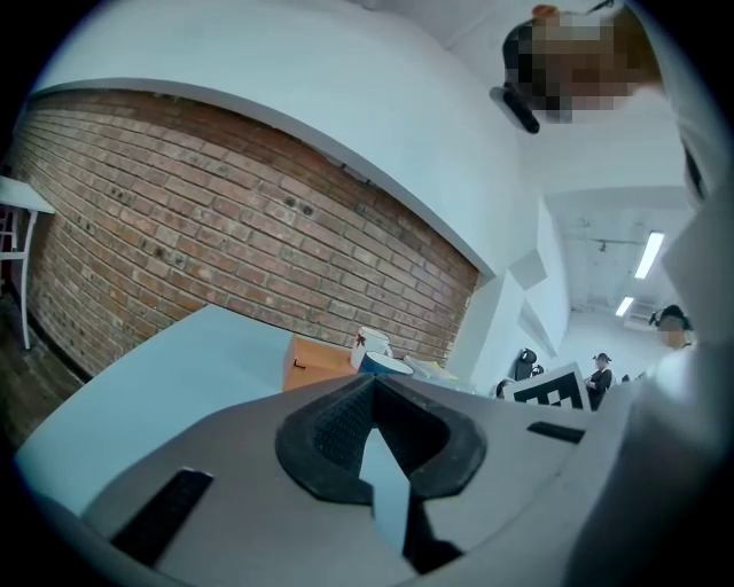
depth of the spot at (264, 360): 35.2cm
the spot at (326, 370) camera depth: 30.8cm
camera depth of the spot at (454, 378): 77.3cm
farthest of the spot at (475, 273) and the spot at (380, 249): the spot at (475, 273)
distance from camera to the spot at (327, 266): 63.5cm
